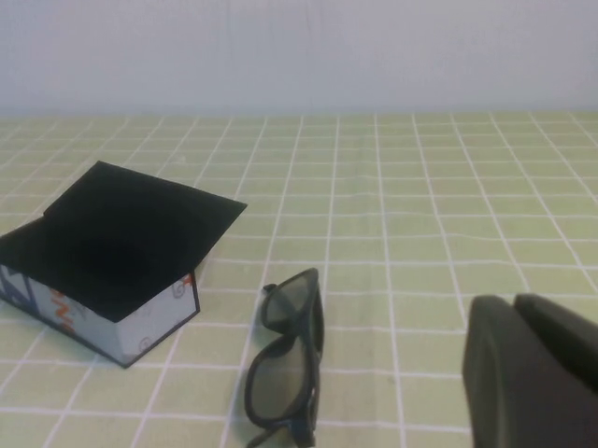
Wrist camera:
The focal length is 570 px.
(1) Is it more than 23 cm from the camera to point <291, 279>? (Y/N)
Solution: Y
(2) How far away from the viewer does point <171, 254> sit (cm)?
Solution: 37.9 cm
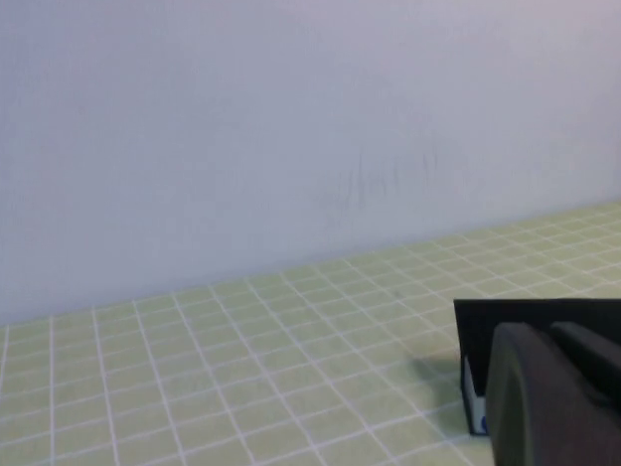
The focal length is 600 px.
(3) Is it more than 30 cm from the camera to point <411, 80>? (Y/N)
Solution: Y
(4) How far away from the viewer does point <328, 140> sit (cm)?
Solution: 76.5 cm
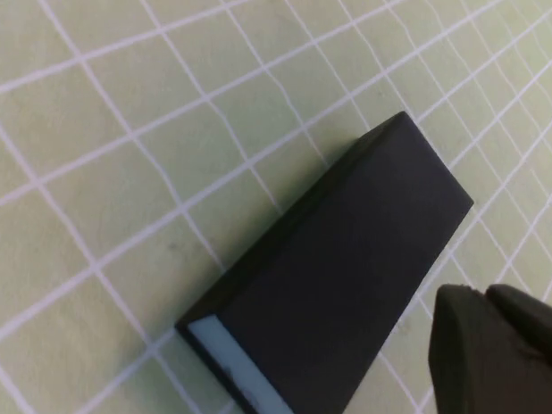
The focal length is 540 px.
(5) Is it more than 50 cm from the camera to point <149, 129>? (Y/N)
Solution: N
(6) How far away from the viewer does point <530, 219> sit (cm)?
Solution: 40.4 cm
